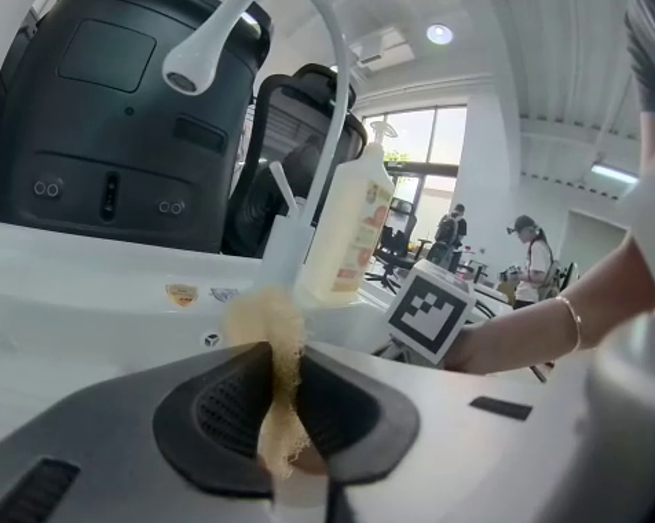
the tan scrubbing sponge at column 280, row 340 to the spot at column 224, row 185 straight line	44.6 cm
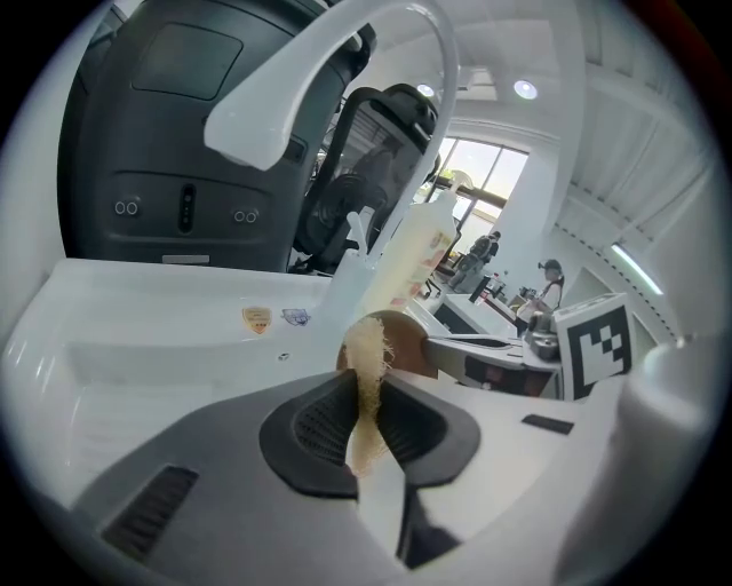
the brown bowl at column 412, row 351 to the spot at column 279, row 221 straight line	39.4 cm
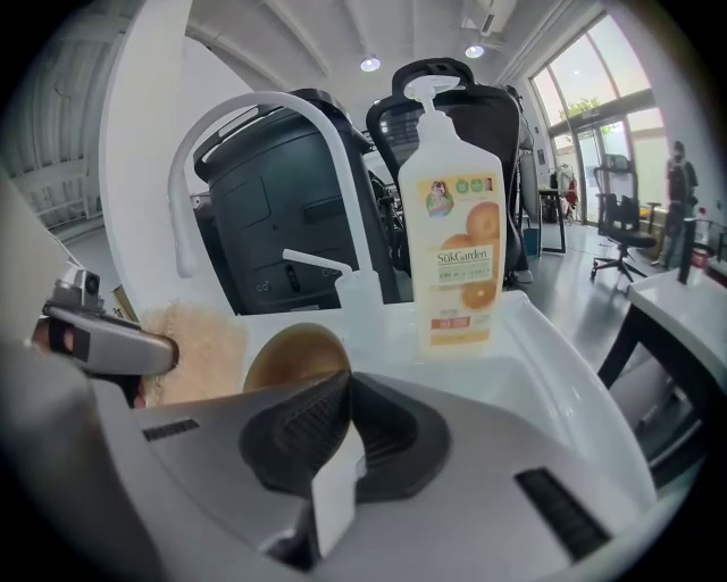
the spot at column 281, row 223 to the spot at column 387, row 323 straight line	37.7 cm
